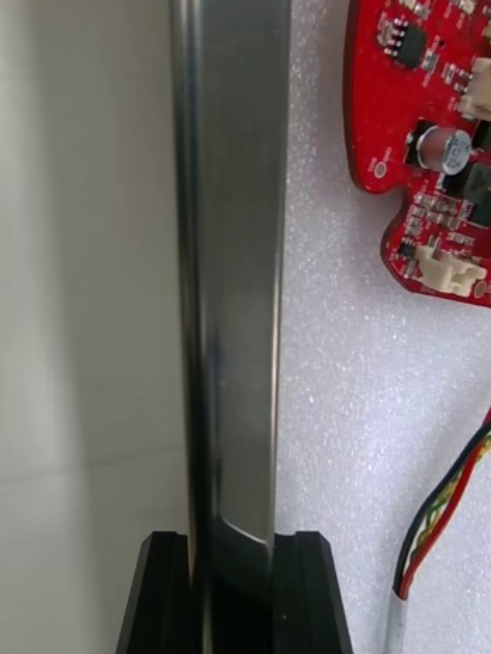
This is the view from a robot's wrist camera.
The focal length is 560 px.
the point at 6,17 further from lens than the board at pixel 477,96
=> no
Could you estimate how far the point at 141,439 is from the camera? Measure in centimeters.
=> Approximately 13.3 cm.
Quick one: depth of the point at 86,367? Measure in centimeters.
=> It's roughly 12.0 cm from the lens.
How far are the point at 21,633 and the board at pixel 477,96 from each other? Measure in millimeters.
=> It's about 170 mm.
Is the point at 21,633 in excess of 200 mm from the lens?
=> no
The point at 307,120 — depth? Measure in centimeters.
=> Approximately 12.0 cm.
